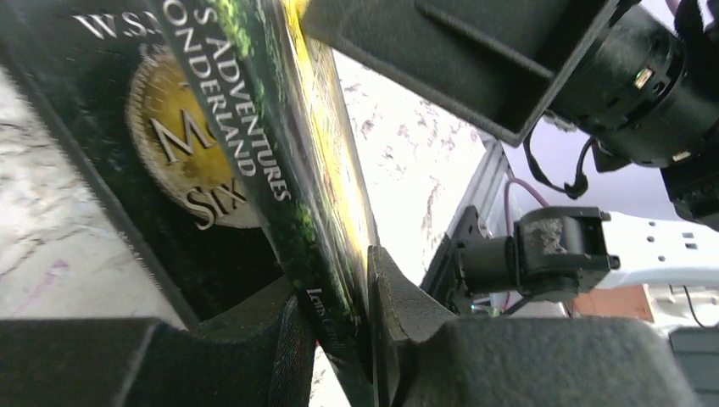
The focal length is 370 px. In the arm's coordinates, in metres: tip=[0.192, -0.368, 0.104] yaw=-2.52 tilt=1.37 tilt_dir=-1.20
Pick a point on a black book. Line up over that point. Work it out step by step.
Black book: pixel (88, 59)
Where the gripper would land: (238, 276)
Offset right in the image: about -0.087 m
Offset up in the image: about 0.082 m
Image right, in the arm's axes = (cos(yaw), sin(yaw)) = (cos(-2.52), sin(-2.52)) = (-0.813, -0.582)
Image up, in the arm's axes = (-sin(yaw), cos(yaw)) = (0.582, -0.813)
Move = offset right * image right + offset up * image up = -0.087 * (-0.813, -0.582) + 0.082 * (0.582, -0.813) = (0.118, -0.016) m
Target = tip + move = (0.192, -0.368) + (0.118, -0.016) = (0.310, -0.384) m
Distance to move = sqrt(0.118^2 + (-0.016)^2) = 0.119 m
Lined up before moving (within 0.02 m)? 0.119 >= 0.02, so no
